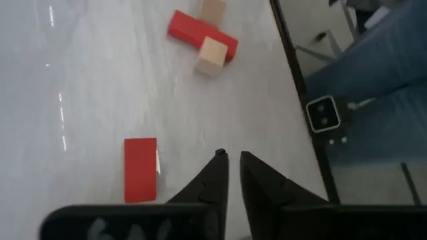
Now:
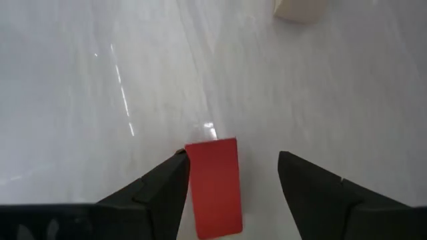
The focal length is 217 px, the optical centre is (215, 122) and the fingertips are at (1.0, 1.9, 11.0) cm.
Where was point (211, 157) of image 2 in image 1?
[140, 150]
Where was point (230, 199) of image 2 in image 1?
[149, 176]
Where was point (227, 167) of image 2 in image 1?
[149, 156]
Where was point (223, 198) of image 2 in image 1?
[144, 174]
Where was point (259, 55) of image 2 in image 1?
[181, 92]
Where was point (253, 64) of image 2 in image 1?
[176, 98]
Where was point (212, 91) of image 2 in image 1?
[147, 113]
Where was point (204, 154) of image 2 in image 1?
[136, 146]
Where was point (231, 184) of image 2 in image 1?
[150, 167]
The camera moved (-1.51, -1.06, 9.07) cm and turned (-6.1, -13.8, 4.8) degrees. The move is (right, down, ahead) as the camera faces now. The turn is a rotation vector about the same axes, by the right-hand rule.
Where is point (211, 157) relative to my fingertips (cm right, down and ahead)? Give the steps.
Same point in image 1: (140, 150)
Lens distortion: small
Corrected for the turn = (140, 150) rotated by (6.1, 13.8, -4.8) degrees = (197, 130)
Parallax in y = 130 - 157 = -27 px
Pixels from centre = 130 - 122 = 8 px
Depth = (focal length * move down - pixels from centre * move ahead) / parallax = (217 * (-1.06) - 8 * 9.07) / (-27) = (-230.02 - 72.56) / (-27) = -302.58 / (-27) = 11.2 cm
Right of the camera = (x - centre x) * depth / focal length = (211 - 215) * 11.2 / 217 = -0.2 cm
Down from the camera = (y - centre y) * depth / focal length = (157 - 122) * 11.2 / 217 = 1.8 cm
From the fingertips = (right, down, depth) - fingertips = (-0.2, 1.8, 11.2) - (1.0, 1.9, 11.0) = (-1.2, -0.1, 0.2) cm
Would closing now pinch that exact spot? yes
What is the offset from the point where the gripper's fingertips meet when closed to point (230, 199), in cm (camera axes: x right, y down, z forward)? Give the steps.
Same point in image 1: (149, 176)
Lens distortion: small
Corrected for the turn = (149, 176) rotated by (6.1, 13.8, -4.8) degrees = (207, 153)
Parallax in y = 153 - 199 = -46 px
Pixels from centre = 153 - 122 = 31 px
Depth = (focal length * move down - pixels from centre * move ahead) / parallax = (217 * (-1.06) - 31 * 9.07) / (-46) = (-230.02 - 281.17) / (-46) = -511.19 / (-46) = 11.1 cm
Right of the camera = (x - centre x) * depth / focal length = (230 - 215) * 11.1 / 217 = 0.8 cm
Down from the camera = (y - centre y) * depth / focal length = (199 - 122) * 11.1 / 217 = 3.9 cm
From the fingertips = (right, down, depth) - fingertips = (0.8, 3.9, 11.1) - (1.0, 1.9, 11.0) = (-0.2, 2.0, 0.1) cm
Would closing now pinch that exact spot? no
